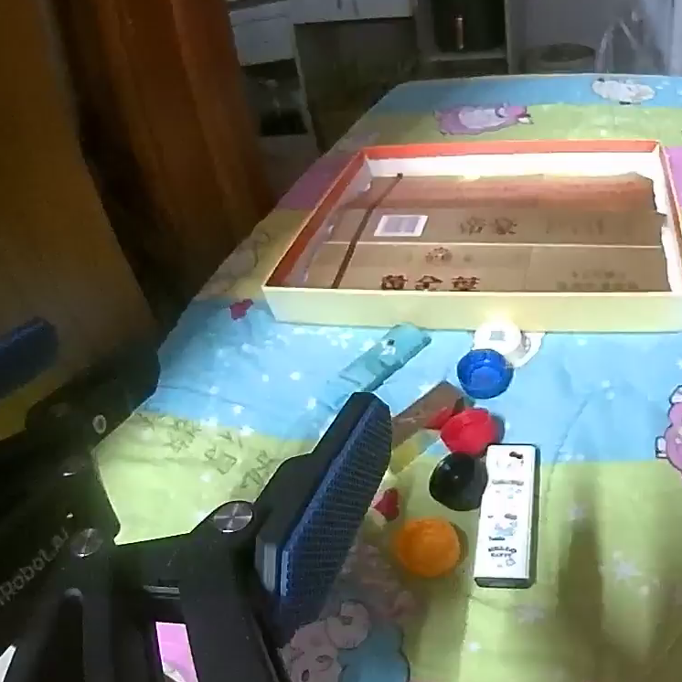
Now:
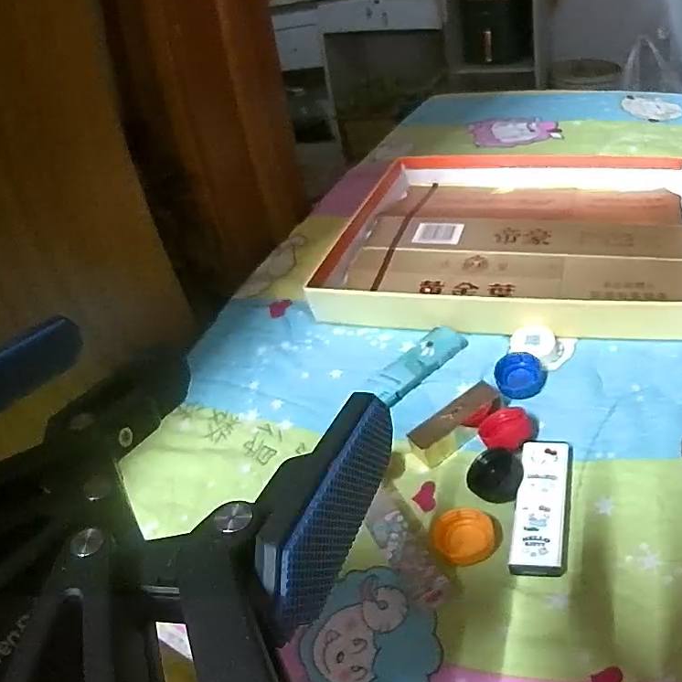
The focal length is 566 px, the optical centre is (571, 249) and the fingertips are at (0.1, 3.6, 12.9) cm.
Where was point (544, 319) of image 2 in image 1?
[509, 313]
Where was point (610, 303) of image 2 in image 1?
[578, 295]
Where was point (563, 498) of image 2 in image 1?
[530, 504]
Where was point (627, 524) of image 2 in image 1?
[599, 531]
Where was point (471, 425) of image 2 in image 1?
[433, 428]
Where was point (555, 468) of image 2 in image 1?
[521, 473]
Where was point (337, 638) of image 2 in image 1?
[301, 655]
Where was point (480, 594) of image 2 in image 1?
[446, 608]
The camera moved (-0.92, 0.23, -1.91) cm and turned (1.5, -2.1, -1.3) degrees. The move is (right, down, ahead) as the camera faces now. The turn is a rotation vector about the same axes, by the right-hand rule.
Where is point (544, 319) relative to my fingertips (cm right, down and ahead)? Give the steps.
In image 1: (509, 313)
Lens distortion: small
Without the rotation = (509, 313) rotated by (-1.5, 2.1, 1.3) degrees = (528, 327)
Disparity in x = 528 − 544 = -16 px
Pixels from centre = 528 − 571 = -43 px
Depth = (focal length × move right − pixels from centre × move ahead) ÷ disparity = (566 × (-0.92) − (-43) × (-1.91)) ÷ (-16) = (-520.72 − 82.13) ÷ (-16) = -602.85 ÷ (-16) = 37.7 cm
Right of the camera = (x − centre x) × depth ÷ focal length = (544 − 571) × 37.7 ÷ 566 = -1.8 cm
Down from the camera = (y − centre y) × depth ÷ focal length = (319 − 249) × 37.7 ÷ 566 = 4.7 cm
From the fingertips = (right, down, depth) − fingertips = (-1.8, 4.7, 37.7) − (0.1, 3.6, 12.9) = (-1.9, 1.1, 24.8) cm
Would closing now pinch that exact spot? no
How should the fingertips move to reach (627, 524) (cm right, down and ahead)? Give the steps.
In image 1: (599, 531)
Lens distortion: significant, but it mostly cancels in the depth
Without the rotation = (599, 531) rotated by (-1.5, 2.1, 1.3) degrees = (614, 551)
Disparity in y = 551 − 524 = 27 px
Pixels from centre = 551 − 249 = 302 px
Depth = (focal length × move down − pixels from centre × move ahead) ÷ disparity = (566 × 0.23 − 302 × (-1.91)) ÷ 27 = (130.18 − (-576.82)) ÷ 27 = 707 ÷ 27 = 26.2 cm
Right of the camera ≈ 2.8 cm
Down from the camera ≈ 13.9 cm
From the fingertips = (right, down, depth) − fingertips = (2.8, 13.9, 26.2) − (0.1, 3.6, 12.9) = (2.7, 10.3, 13.3) cm
Would closing now pinch that exact spot? no
